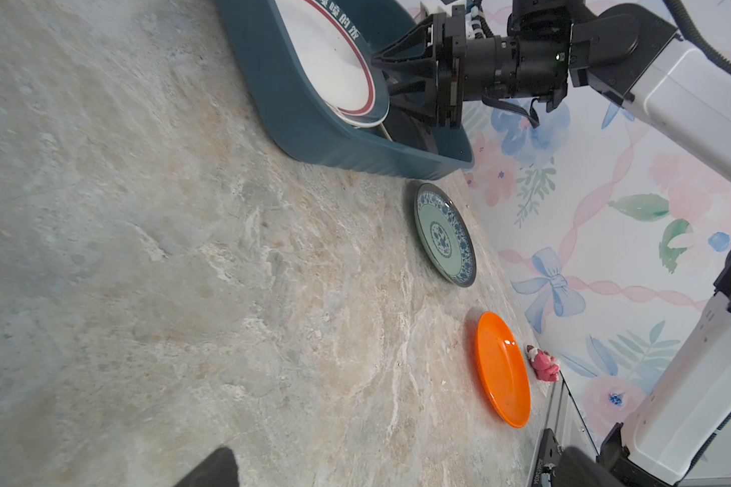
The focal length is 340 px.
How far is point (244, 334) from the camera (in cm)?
21.6
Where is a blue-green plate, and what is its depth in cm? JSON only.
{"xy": [443, 233], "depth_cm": 50.5}
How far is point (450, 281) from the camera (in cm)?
47.0
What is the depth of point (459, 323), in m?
0.448
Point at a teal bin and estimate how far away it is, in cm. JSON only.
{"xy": [300, 120], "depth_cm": 26.0}
